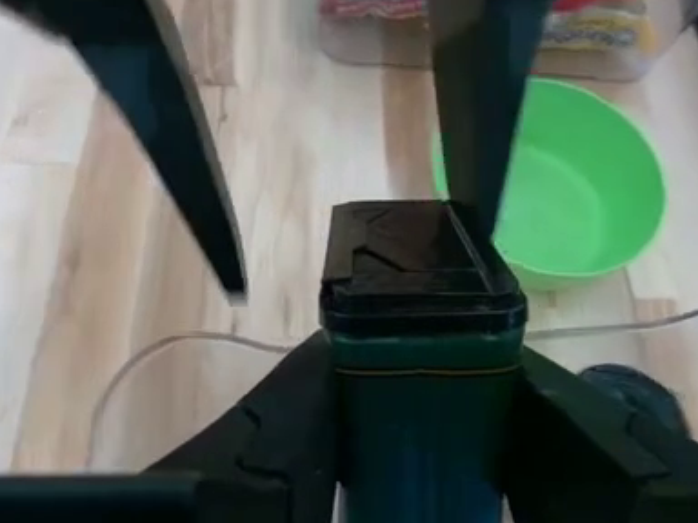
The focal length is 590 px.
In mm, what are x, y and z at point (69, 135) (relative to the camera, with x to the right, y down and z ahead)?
(-161, -73, 344)

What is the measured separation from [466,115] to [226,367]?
199mm

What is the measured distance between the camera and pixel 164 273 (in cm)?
31.0

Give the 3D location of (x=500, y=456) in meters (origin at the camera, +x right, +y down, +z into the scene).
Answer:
(0.023, 0.030, 0.090)

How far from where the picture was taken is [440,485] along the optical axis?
0.090m

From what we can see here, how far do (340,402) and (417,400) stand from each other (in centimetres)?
1.1

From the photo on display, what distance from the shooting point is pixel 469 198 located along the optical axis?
13.2 cm

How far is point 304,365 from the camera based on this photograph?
89 mm

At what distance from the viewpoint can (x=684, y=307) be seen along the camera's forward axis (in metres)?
0.314

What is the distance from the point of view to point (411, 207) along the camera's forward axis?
122 millimetres

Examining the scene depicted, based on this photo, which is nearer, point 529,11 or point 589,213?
point 529,11

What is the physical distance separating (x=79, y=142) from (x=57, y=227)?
0.056 metres

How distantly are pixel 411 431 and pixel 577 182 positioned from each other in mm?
288

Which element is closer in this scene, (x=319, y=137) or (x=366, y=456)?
(x=366, y=456)

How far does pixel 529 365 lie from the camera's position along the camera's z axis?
88 millimetres

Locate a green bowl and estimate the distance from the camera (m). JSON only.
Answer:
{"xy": [571, 184], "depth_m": 0.340}

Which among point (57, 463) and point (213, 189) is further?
point (57, 463)

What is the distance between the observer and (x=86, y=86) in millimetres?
361

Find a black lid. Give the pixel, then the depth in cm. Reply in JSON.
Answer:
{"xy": [417, 266], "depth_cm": 9.5}
